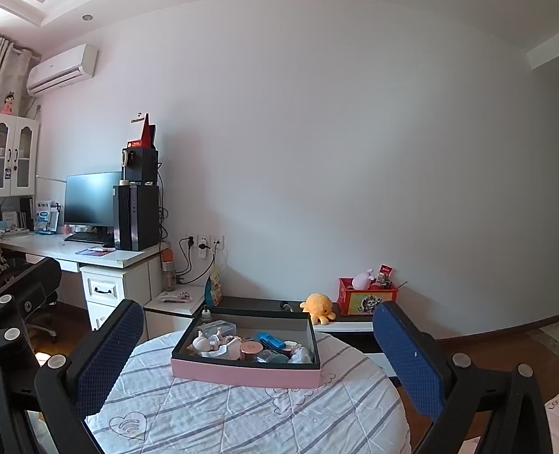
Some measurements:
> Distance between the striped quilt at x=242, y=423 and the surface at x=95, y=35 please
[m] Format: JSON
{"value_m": 2.82}
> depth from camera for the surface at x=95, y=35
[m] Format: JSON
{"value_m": 1.57}
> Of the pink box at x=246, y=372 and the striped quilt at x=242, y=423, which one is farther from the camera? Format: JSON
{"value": "pink box"}
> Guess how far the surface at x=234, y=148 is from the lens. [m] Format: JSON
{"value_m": 1.63}
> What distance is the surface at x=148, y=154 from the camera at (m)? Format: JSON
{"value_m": 1.43}
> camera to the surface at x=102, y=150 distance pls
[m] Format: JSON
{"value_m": 1.66}
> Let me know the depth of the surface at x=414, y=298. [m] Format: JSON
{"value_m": 1.67}
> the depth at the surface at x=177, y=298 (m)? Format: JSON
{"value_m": 1.42}
